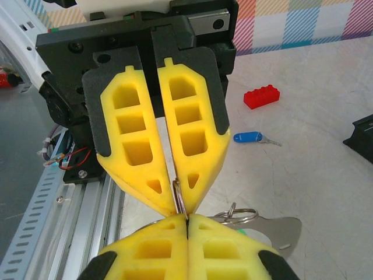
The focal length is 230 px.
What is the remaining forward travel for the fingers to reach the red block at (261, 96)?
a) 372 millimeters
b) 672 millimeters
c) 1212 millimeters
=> a
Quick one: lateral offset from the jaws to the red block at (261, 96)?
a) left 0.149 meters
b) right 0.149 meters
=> b
